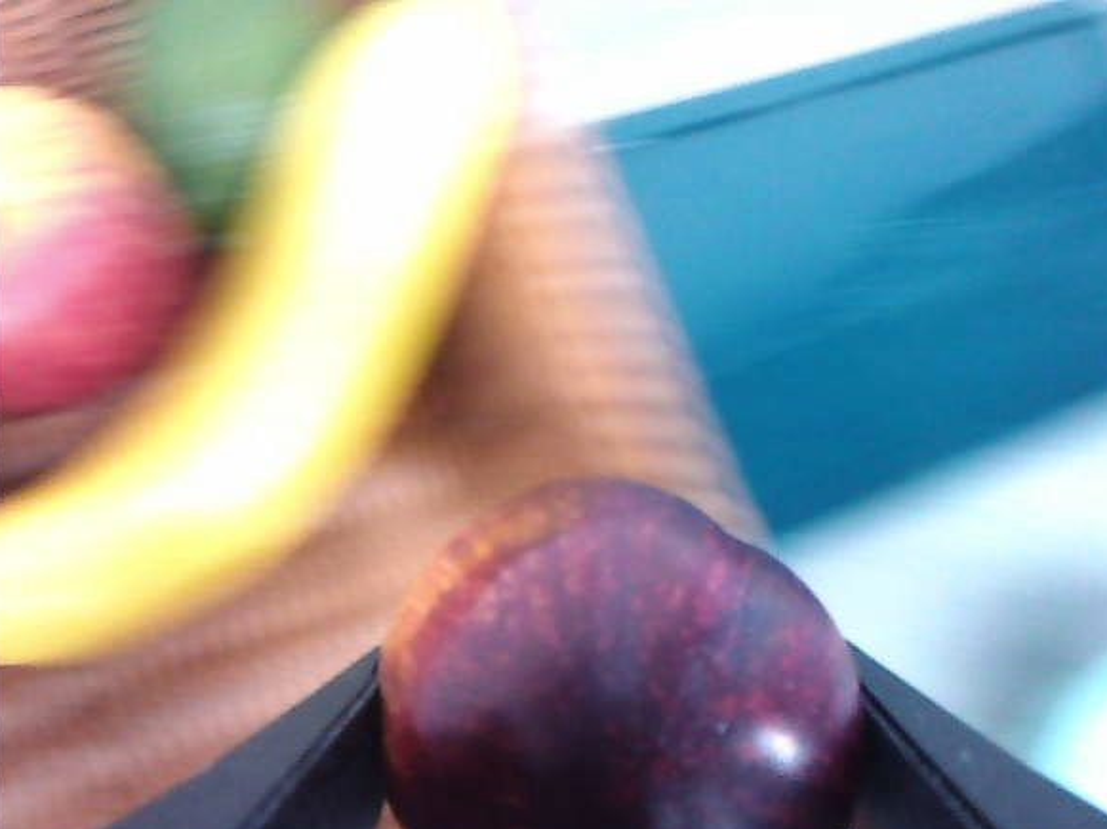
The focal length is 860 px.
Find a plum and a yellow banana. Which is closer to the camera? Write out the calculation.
Plum: at (623, 713), depth ≈ 9.4 cm
Yellow banana: at (305, 357), depth ≈ 21.3 cm
Comparison: 9.4 < 21.3
Closer: plum
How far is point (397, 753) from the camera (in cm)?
10.2
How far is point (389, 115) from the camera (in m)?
0.22
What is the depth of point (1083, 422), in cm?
31.0
